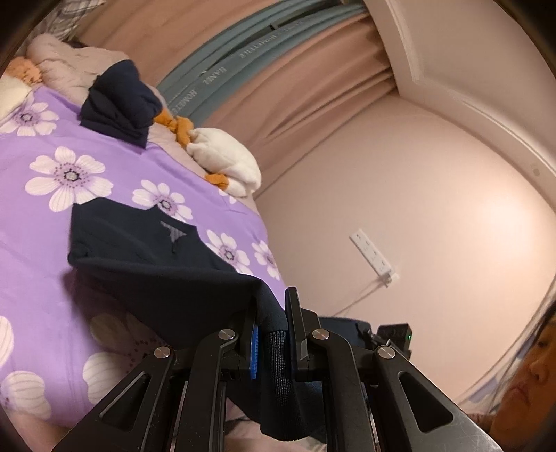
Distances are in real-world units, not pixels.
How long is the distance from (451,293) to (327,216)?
3.221 ft

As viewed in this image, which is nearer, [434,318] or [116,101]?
[116,101]

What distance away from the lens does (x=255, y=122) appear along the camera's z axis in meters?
1.463

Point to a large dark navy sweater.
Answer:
[146, 257]

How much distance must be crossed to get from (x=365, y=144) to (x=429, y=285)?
1.196m

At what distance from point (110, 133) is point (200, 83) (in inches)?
36.26

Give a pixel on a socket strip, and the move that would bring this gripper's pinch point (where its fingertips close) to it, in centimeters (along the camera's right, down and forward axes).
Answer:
[372, 254], offset (57.2, 7.1, 106.5)

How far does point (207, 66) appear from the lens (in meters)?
1.023

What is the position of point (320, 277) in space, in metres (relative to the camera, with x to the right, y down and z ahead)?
(0.272, 0.261, 1.319)

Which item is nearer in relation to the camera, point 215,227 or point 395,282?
point 215,227

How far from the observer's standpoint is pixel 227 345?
0.070 m

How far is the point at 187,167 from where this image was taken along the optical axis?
82.4cm

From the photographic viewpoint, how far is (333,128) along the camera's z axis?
5.606 feet

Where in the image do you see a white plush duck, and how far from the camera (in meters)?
(226,163), 0.979 meters

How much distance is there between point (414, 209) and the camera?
1.153m

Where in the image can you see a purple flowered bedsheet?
[38, 223]

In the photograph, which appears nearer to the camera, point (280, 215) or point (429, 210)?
point (429, 210)

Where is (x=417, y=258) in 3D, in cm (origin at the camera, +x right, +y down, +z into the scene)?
(80.9, 12.5, 103.6)

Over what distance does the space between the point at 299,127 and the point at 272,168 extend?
0.429 meters

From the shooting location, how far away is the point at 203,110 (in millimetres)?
1254

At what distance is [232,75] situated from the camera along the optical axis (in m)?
1.126
